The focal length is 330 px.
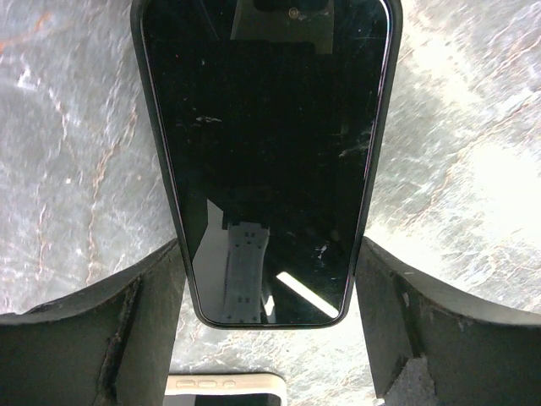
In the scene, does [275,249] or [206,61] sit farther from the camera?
[275,249]

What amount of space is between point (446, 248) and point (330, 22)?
0.11 meters

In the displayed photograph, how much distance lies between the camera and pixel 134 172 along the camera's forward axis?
0.429ft

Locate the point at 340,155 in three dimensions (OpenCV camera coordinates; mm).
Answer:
(22, -17, 112)

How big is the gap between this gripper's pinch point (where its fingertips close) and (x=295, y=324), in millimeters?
44

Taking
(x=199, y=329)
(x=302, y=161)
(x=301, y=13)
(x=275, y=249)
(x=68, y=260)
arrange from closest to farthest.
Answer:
(x=301, y=13) → (x=302, y=161) → (x=275, y=249) → (x=68, y=260) → (x=199, y=329)

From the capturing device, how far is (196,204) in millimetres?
125

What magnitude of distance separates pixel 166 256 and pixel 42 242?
7.5 cm

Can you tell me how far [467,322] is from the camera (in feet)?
0.20

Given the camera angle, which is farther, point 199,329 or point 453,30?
point 199,329

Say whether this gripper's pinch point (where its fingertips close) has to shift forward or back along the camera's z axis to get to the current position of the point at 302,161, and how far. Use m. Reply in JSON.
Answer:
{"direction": "back", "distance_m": 0.035}

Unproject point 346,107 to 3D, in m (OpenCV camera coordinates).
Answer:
(0.022, -0.030, 0.103)

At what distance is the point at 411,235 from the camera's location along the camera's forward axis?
149 mm

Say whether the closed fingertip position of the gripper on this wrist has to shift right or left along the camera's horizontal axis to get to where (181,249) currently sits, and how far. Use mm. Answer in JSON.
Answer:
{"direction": "left", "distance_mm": 37}

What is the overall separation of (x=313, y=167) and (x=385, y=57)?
41mm

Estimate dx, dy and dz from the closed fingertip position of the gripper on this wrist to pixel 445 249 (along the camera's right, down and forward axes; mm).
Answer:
(81, 2, 4)

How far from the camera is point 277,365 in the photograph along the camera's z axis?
0.693 ft

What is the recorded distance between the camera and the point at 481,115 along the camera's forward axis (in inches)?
4.59

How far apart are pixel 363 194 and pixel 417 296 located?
0.05 metres

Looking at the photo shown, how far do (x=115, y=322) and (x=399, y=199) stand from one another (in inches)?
4.38

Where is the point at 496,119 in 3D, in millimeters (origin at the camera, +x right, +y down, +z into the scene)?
(79, -30, 117)

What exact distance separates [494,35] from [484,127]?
3.1 cm

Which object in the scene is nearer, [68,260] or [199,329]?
[68,260]

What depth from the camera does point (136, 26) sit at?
0.09m

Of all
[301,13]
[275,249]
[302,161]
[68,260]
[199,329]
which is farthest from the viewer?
[199,329]

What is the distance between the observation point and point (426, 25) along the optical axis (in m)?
0.10

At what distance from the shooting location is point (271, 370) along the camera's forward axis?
21.4cm
